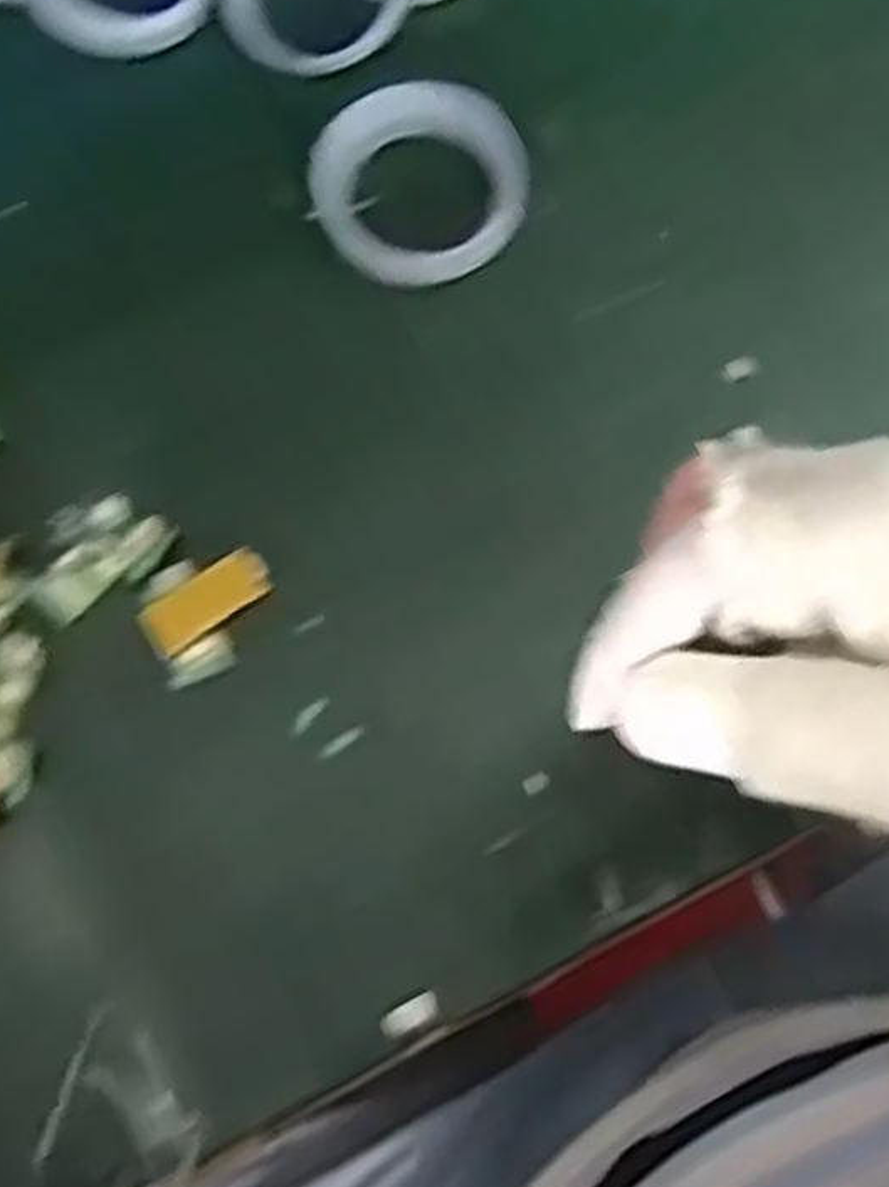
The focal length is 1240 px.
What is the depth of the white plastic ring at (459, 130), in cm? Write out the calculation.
Edges: (308, 184), (530, 184)
Real size ≈ 6.8 cm
Size in pixels = 530 - 308 = 222 px
Depth = focal length · real size / size in pixels = 1240 · 6.8 / 222 = 38.0 cm
